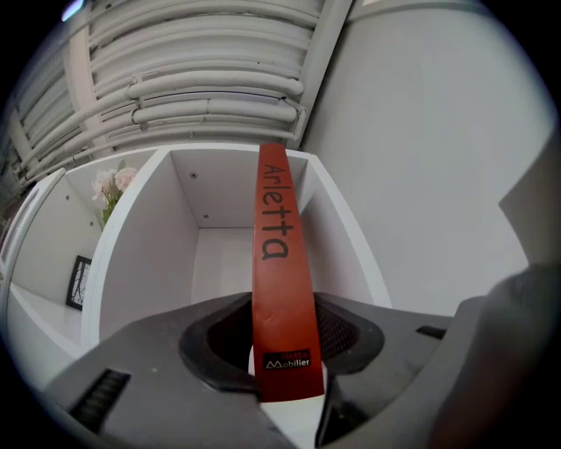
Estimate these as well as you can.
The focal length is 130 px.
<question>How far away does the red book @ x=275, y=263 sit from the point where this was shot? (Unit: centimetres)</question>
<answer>9.2 centimetres</answer>
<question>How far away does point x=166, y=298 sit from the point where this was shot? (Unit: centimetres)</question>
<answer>15.8 centimetres</answer>
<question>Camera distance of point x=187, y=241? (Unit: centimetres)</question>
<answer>27.3 centimetres</answer>
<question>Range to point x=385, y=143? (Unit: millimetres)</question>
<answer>370 millimetres</answer>
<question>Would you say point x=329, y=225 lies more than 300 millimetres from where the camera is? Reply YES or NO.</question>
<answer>NO</answer>
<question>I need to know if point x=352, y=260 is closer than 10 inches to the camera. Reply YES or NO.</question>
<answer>YES</answer>
